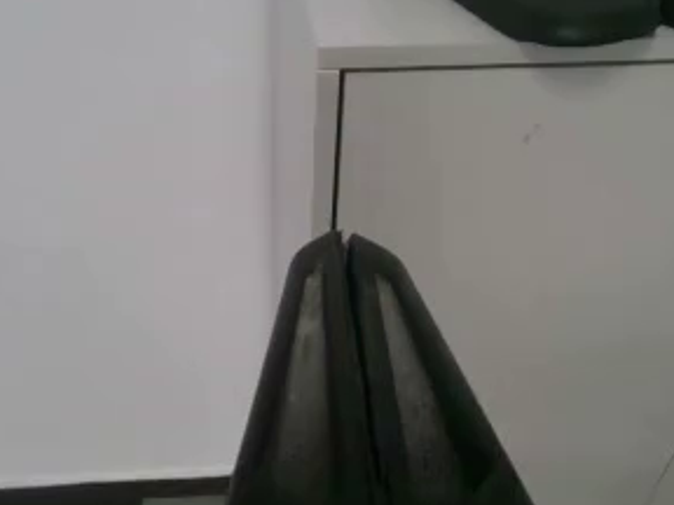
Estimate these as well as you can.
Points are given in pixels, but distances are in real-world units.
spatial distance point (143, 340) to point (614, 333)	0.463 m
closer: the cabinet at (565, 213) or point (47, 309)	The cabinet at (565, 213)
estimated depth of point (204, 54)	0.568 m
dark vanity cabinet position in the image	Can't see any dark vanity cabinet
